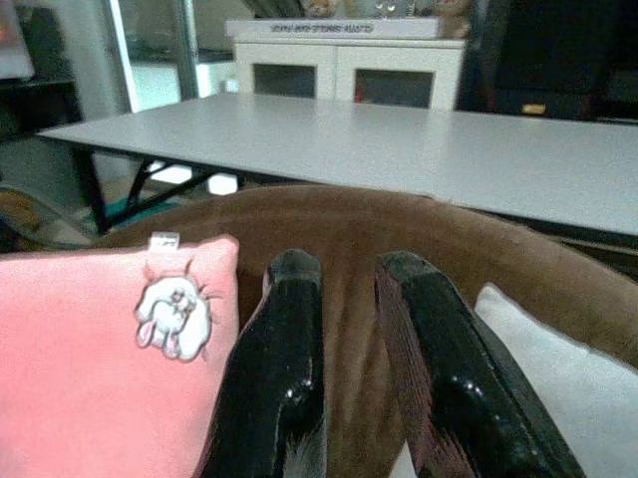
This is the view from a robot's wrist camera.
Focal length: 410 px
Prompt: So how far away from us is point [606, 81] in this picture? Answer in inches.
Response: approximately 38.5 inches

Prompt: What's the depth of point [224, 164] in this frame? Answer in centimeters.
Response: approximately 65.7 centimeters

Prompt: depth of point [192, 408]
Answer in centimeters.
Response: approximately 38.9 centimeters

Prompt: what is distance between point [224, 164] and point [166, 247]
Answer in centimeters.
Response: approximately 26.9 centimeters

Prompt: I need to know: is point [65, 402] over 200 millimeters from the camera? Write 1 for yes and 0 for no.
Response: 1

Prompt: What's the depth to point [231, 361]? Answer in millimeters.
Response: approximately 63 millimeters

